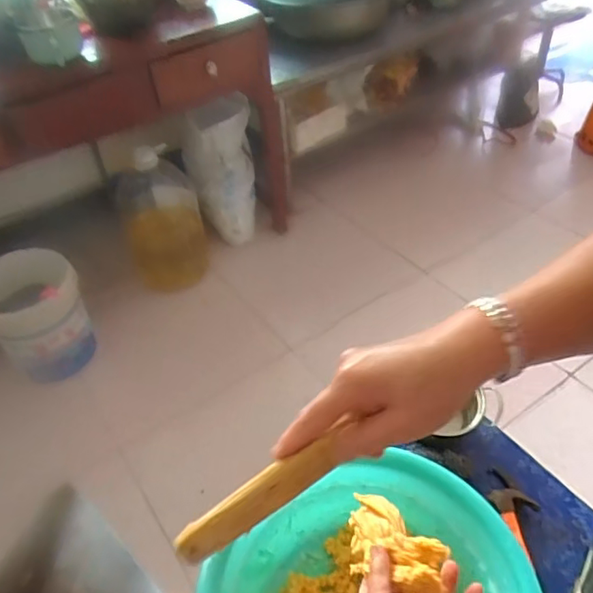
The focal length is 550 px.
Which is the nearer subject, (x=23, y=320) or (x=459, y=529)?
(x=459, y=529)

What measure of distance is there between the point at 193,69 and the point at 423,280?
3.392ft

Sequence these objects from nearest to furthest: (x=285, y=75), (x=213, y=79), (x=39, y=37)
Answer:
(x=39, y=37) < (x=213, y=79) < (x=285, y=75)

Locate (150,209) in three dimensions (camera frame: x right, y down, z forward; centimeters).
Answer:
(-48.1, -28.5, 178.2)

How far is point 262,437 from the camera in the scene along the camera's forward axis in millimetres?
1609

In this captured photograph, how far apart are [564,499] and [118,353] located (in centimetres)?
134.3

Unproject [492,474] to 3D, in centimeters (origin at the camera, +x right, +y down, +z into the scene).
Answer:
(33.7, 30.7, 94.6)

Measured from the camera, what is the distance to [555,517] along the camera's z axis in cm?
86.3

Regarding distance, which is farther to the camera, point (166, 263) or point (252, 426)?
point (166, 263)

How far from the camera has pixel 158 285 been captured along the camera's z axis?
1.936 m

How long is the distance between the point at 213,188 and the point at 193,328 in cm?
50.0

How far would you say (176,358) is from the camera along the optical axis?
71.12 inches

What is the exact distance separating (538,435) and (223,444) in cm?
85.6

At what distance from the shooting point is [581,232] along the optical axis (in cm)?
204.6

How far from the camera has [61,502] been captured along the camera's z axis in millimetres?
394

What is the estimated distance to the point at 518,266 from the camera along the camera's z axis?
1995mm

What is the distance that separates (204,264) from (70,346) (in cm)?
55.5

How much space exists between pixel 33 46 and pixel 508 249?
1.608 metres

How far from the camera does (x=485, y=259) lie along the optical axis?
197.4 centimetres

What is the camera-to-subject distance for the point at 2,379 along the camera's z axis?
1641mm

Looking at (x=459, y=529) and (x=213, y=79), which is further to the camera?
(x=213, y=79)

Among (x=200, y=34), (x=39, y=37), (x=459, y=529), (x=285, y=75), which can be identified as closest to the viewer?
(x=459, y=529)

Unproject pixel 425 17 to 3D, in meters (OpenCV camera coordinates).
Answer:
(0.497, -1.075, 2.126)
